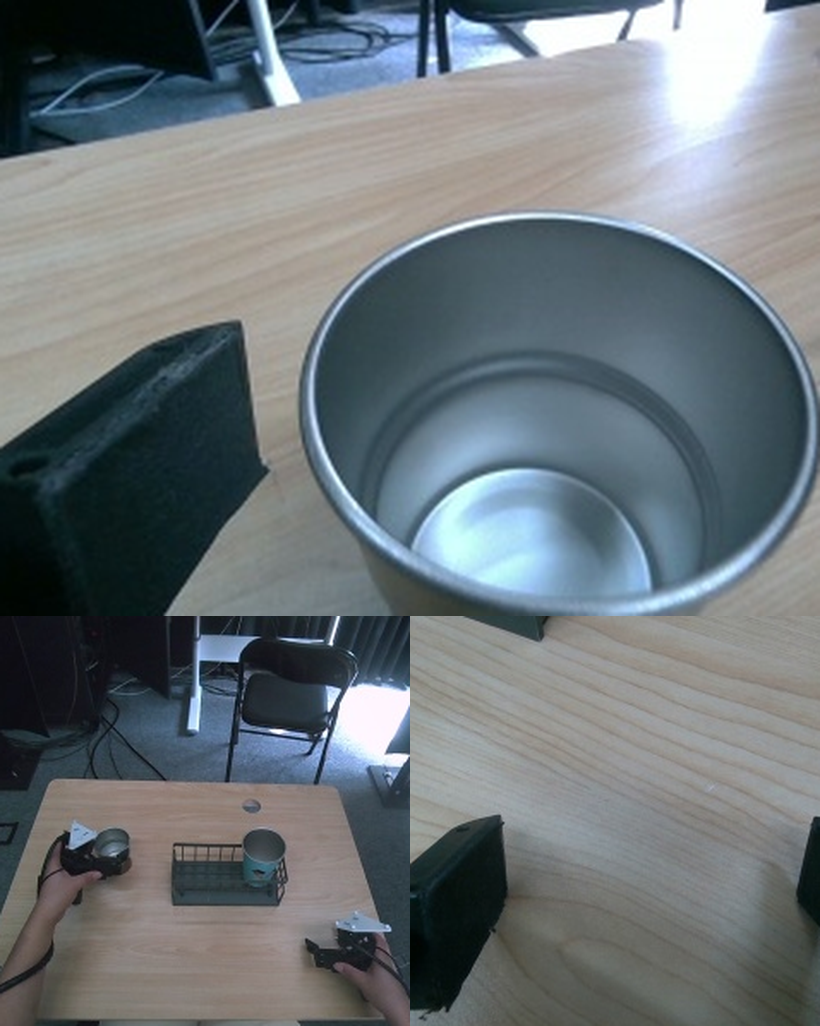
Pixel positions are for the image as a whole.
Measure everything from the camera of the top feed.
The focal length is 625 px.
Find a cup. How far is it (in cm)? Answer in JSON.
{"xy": [553, 444], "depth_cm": 16.3}
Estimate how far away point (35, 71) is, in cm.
159.3
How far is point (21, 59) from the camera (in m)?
1.53
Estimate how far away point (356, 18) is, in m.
1.84
